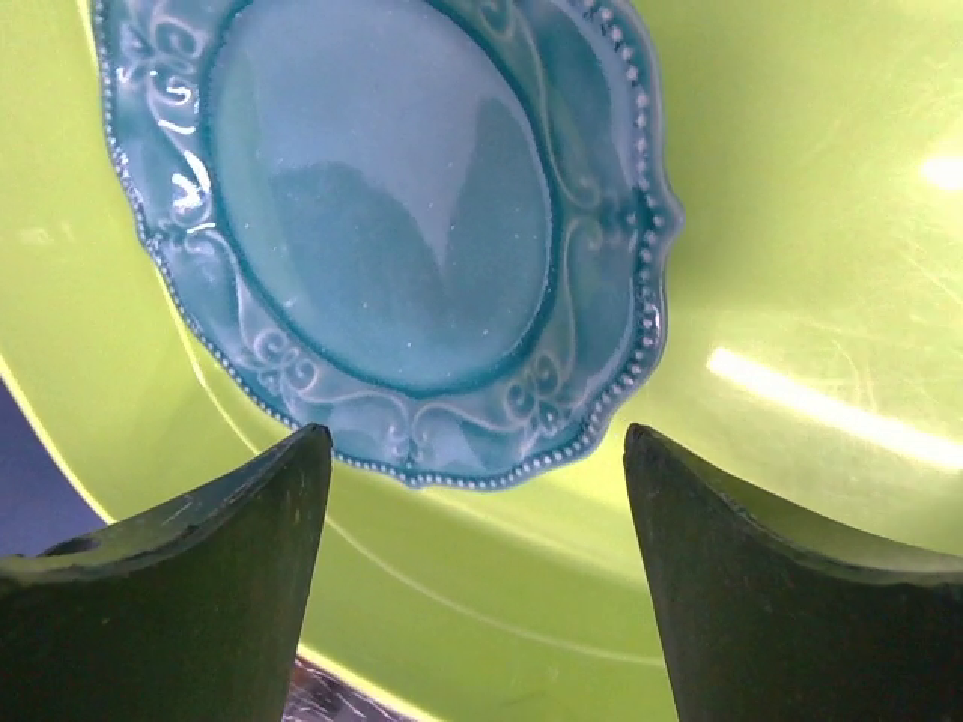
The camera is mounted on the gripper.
**Question:** Versus the blue plate near (407, 206), is the lime-green tray near (810, 372) further right or further left in the image?
**Answer:** Right.

**Question:** On the screen, to get to the lime-green tray near (810, 372), which vertical direction does the blue plate near (407, 206) need to take?
**Answer:** Down.

**Question:** Assess: does a 2 in forward motion of the gripper take the fingertips past the blue plate near (407, 206)? Write 1 for yes and 0 for no.
**Answer:** 0

